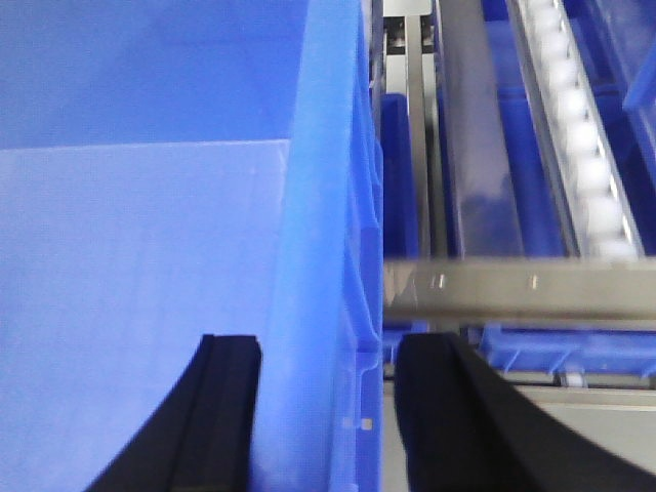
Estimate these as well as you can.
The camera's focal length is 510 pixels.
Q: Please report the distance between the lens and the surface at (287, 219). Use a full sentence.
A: The camera is separated from the surface at (287, 219) by 0.097 meters.
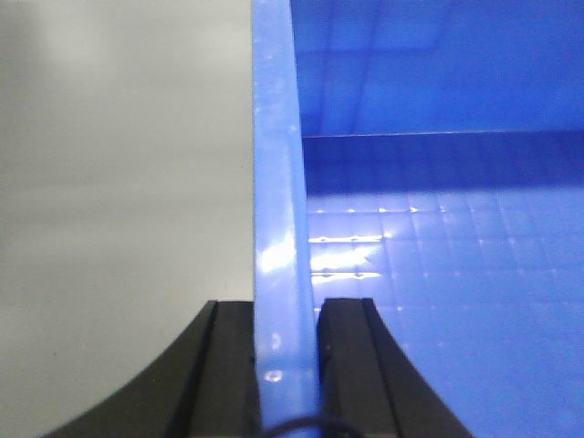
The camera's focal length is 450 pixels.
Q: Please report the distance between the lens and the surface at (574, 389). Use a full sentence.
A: The camera is separated from the surface at (574, 389) by 0.277 meters.
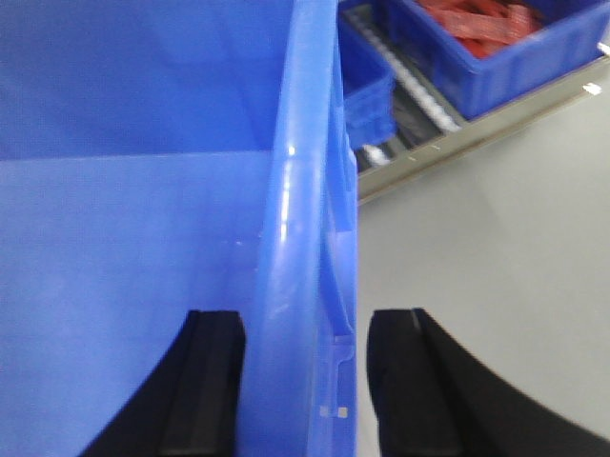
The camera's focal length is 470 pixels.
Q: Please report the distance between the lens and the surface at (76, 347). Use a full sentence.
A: The camera is separated from the surface at (76, 347) by 0.299 meters.
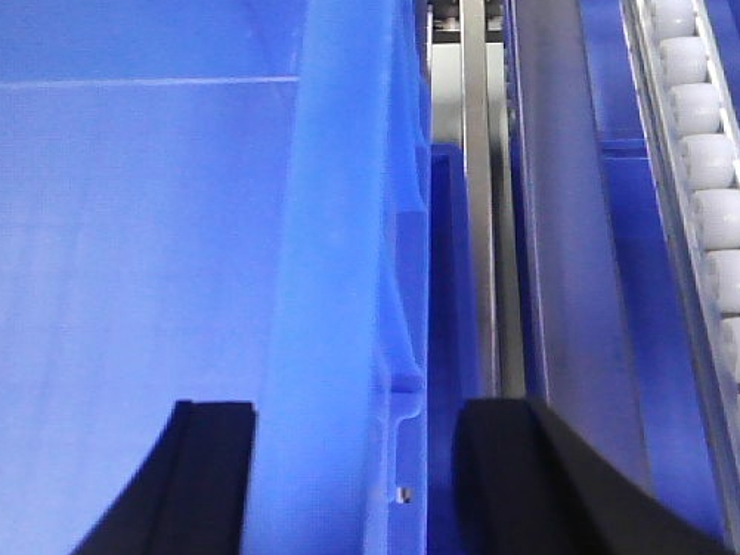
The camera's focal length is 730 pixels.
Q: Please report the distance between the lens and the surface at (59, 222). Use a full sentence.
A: The camera is separated from the surface at (59, 222) by 0.303 meters.
